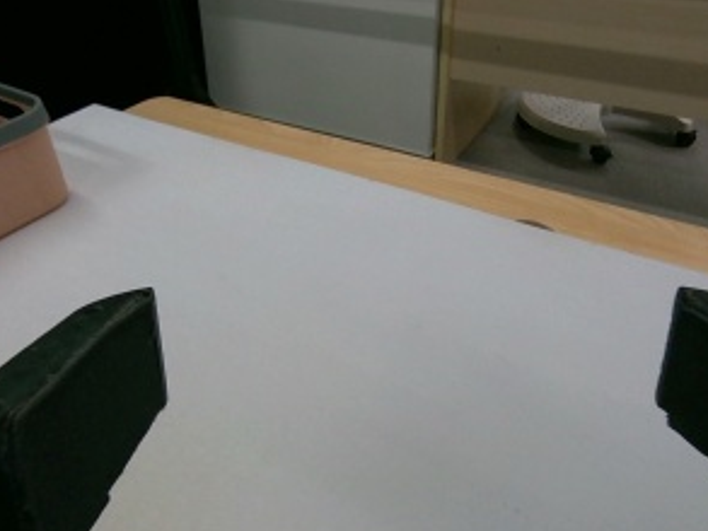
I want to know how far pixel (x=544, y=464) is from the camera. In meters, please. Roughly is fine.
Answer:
Maybe 0.27 meters.
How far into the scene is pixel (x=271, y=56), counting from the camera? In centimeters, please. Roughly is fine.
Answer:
Maybe 172 centimeters.
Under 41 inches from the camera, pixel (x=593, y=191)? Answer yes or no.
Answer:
no
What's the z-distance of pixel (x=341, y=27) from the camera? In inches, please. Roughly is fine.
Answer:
Roughly 61 inches from the viewpoint.
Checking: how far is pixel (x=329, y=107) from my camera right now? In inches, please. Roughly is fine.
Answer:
68 inches.
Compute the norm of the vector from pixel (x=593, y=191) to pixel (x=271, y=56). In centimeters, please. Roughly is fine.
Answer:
approx 111 centimeters
